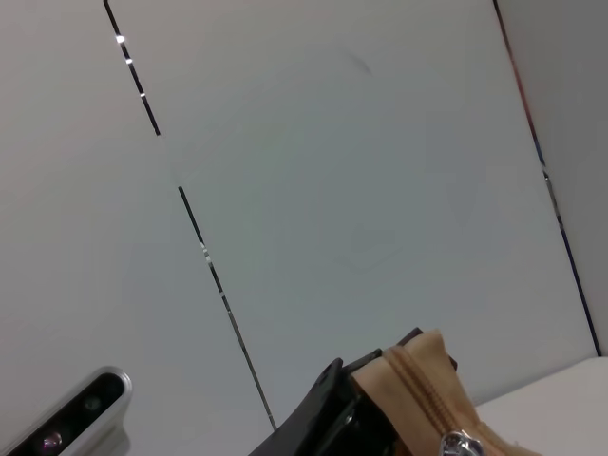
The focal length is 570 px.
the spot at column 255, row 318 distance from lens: 0.633 m
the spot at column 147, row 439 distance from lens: 0.631 m
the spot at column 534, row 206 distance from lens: 0.673 m
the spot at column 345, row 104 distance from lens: 0.614 m
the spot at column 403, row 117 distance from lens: 0.628 m
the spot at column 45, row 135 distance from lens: 0.564 m
